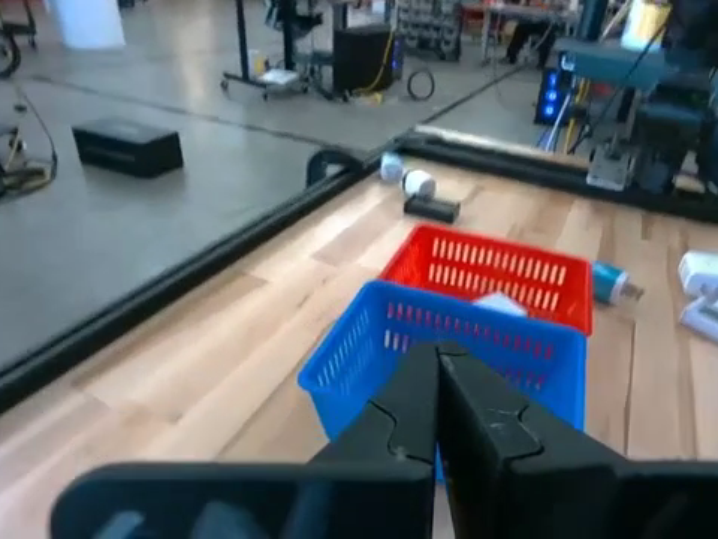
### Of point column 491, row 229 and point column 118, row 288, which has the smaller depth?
point column 491, row 229

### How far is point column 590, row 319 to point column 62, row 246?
around 2.14 m

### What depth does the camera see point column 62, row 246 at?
around 1.99 m

